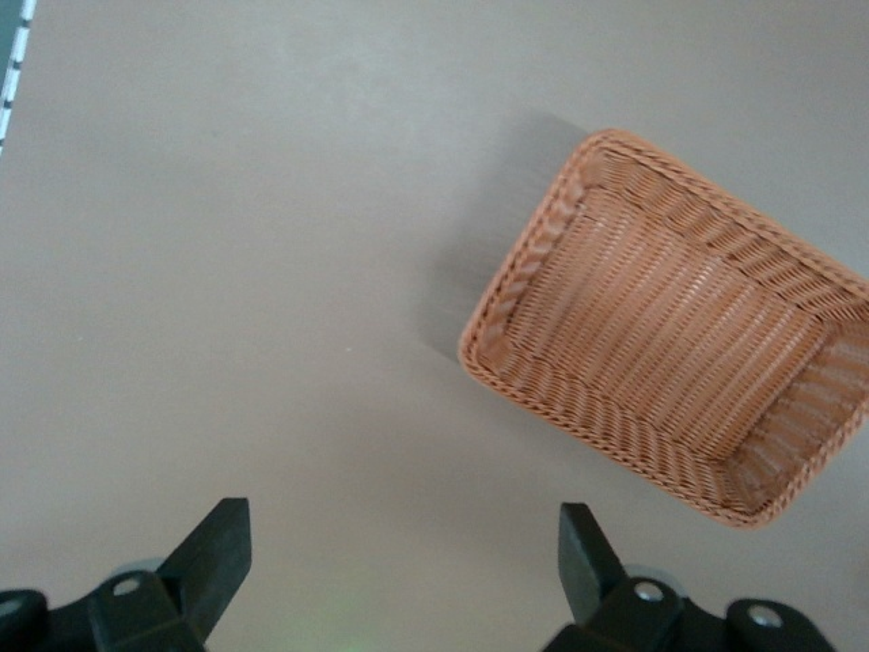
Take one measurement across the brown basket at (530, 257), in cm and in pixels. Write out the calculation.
True span ≈ 24.5 cm
Edge pixels: (611, 456), (761, 215)
Apparent span = sqrt((761 - 611)^2 + (456 - 215)^2) = 284 px
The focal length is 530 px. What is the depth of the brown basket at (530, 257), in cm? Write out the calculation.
Distance = focal length * true span / apparent span = 530 * 24.5 / 284 = 45.7 cm
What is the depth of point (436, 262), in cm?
52.5
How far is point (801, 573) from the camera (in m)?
0.574
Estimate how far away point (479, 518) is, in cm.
59.1
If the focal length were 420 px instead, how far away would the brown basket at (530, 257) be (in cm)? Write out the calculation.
Distance = focal length * true span / apparent span = 420 * 24.5 / 284 = 36.2 cm
